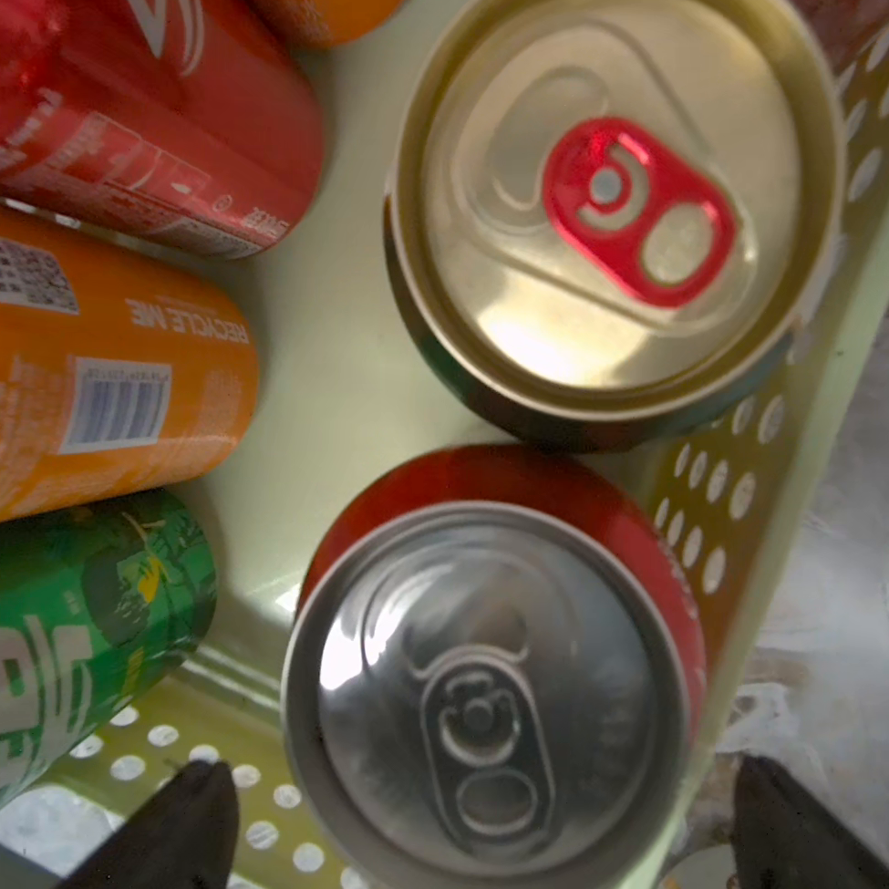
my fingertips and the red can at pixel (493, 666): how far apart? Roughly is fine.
3 cm.

